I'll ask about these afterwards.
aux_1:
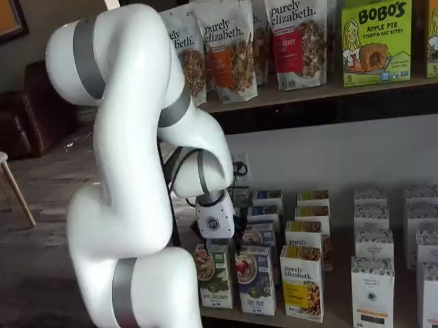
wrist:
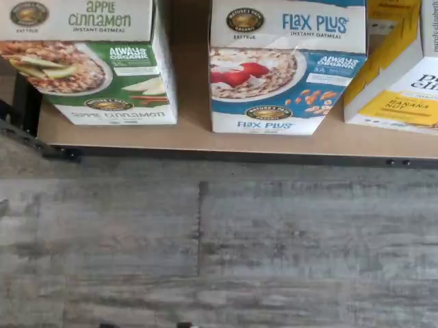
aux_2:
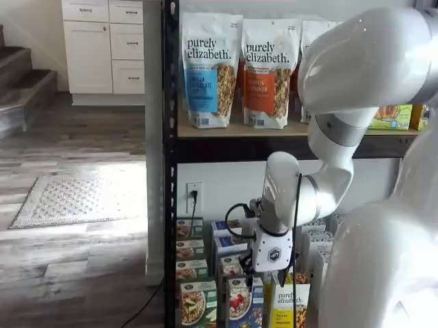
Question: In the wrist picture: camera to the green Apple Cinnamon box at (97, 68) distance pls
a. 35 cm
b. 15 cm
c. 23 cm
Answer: a

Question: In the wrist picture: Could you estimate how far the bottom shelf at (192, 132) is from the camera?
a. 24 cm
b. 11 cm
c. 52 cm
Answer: c

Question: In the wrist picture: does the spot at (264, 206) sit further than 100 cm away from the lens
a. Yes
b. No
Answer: b

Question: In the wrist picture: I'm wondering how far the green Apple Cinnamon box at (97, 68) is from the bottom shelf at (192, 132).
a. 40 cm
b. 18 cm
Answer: b

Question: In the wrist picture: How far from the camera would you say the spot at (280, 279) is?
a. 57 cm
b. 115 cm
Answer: a

